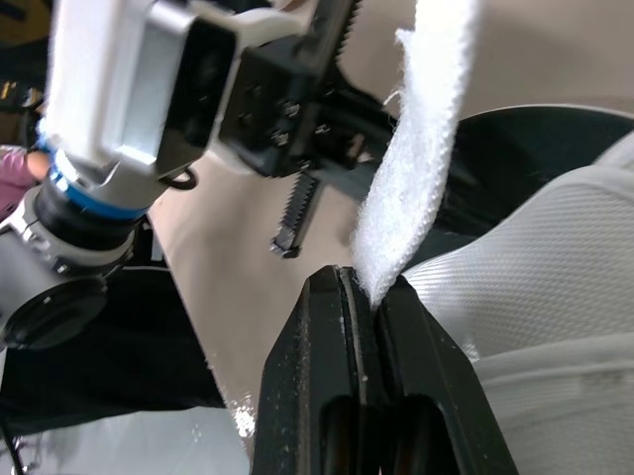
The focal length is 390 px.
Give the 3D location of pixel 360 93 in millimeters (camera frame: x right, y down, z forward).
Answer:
(16, -56, 150)

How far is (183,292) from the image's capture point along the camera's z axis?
0.35 m

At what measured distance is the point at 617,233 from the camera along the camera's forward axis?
0.297 ft

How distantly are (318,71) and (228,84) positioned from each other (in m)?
0.03

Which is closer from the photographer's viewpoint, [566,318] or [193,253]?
[566,318]

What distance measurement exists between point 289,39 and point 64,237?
0.17 meters

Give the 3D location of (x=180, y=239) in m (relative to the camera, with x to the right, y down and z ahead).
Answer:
(-0.131, 0.001, 0.369)

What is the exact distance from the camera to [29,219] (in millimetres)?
218

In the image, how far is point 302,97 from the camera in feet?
0.41

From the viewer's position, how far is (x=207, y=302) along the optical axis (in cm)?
32.3

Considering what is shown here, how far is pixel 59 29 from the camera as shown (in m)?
0.09

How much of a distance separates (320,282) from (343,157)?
77mm

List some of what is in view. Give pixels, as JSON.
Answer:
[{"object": "white strap", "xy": [422, 139]}]

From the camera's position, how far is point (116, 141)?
99mm

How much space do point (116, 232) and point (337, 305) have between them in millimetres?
203

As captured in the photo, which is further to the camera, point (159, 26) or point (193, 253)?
point (193, 253)

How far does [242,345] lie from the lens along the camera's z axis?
0.28 metres

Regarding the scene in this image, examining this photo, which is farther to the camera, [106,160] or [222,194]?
[222,194]
